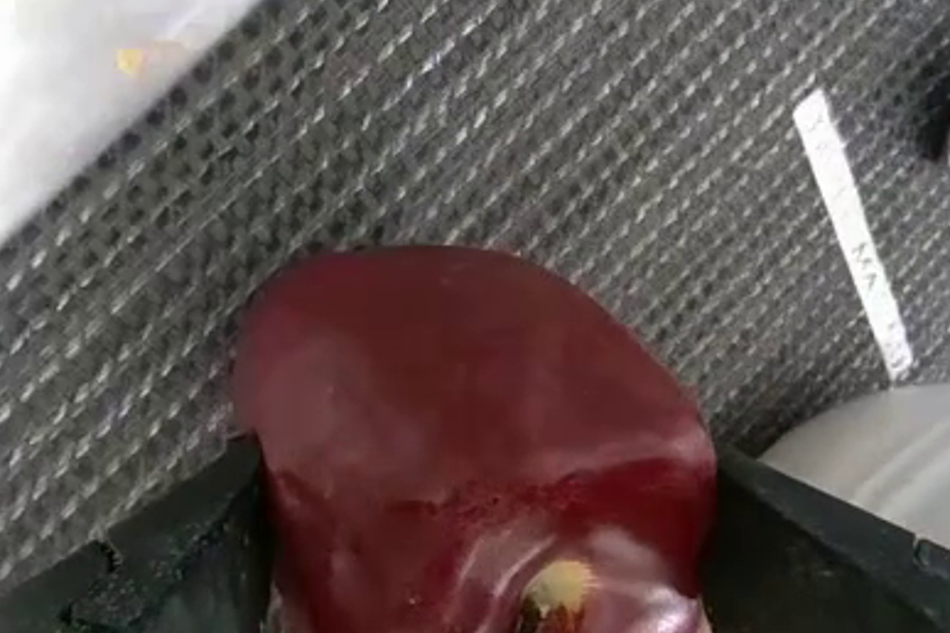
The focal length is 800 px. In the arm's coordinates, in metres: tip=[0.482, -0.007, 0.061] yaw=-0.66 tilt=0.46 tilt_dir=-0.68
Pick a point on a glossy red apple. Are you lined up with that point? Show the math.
Glossy red apple: pixel (477, 423)
Going straight down, the gripper lands at: (483, 479)
Gap right in the picture ~ -0.010 m
Gap up in the picture ~ 0.018 m
Picture right, in the arm's axes = (cos(yaw), sin(yaw)) = (cos(-0.66), sin(-0.66)) = (0.790, -0.613)
Picture up, in the arm's axes = (-sin(yaw), cos(yaw)) = (0.613, 0.790)
Move = gap right * picture right + gap up * picture up = -0.010 * (0.790, -0.613) + 0.018 * (0.613, 0.790) = (0.003, 0.020) m
New position = tip + move = (0.482, -0.007) + (0.003, 0.020) = (0.485, 0.013) m
Length of the move = sqrt(0.003**2 + 0.020**2) = 0.02022 m
Lined up (within 0.02 m)? 0.02022 >= 0.02, so no
